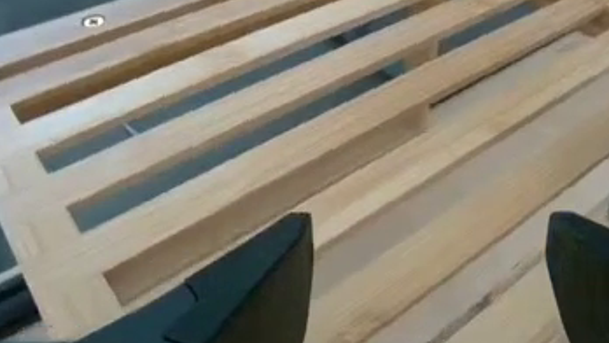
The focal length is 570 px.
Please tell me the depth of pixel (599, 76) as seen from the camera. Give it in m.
0.206 meters
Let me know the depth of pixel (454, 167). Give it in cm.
17.7 centimeters
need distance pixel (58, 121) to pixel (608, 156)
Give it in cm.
18.1 centimeters
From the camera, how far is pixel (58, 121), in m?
0.194 meters
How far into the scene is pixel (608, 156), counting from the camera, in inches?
6.9 inches
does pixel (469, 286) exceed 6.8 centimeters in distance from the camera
Yes
